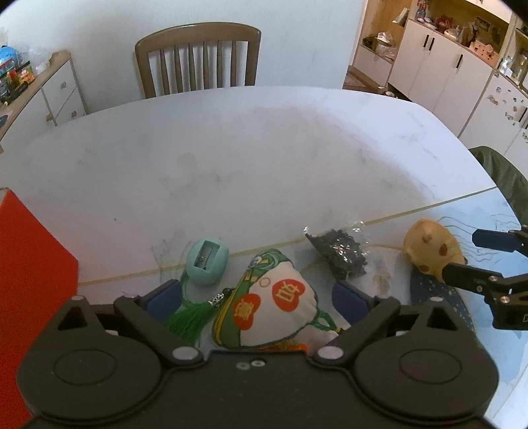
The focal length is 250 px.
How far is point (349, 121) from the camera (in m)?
0.343
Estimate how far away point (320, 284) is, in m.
0.198
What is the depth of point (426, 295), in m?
0.196
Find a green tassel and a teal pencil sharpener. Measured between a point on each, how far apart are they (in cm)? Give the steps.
Green tassel: pixel (187, 322), depth ≈ 17.0 cm
Teal pencil sharpener: pixel (206, 264), depth ≈ 18.2 cm
Gap across the image ≈ 4.5 cm
Depth gap = 18.2 − 17.0 = 1.2 cm
Distance = √(gap across the image² + depth gap²) = √(4.5² + 1.2²) = 4.7 cm
